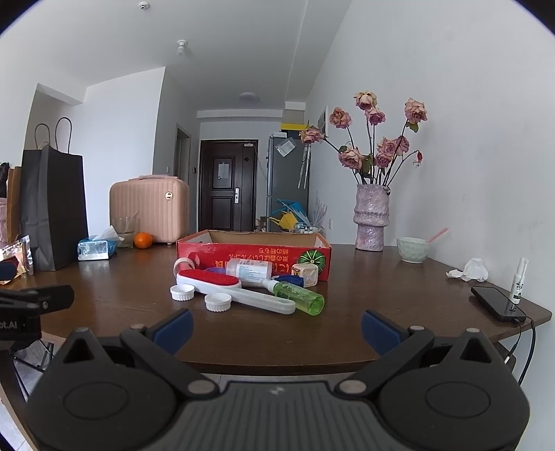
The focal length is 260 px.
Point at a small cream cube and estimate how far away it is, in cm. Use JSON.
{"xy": [305, 274], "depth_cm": 47.4}
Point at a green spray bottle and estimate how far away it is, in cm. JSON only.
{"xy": [298, 297], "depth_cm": 36.6}
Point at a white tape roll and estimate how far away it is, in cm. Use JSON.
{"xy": [184, 266], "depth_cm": 48.3}
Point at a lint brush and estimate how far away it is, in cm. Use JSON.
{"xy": [222, 283], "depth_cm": 40.5}
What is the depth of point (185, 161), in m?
4.107
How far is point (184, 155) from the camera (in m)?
4.067
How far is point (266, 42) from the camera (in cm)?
209.2
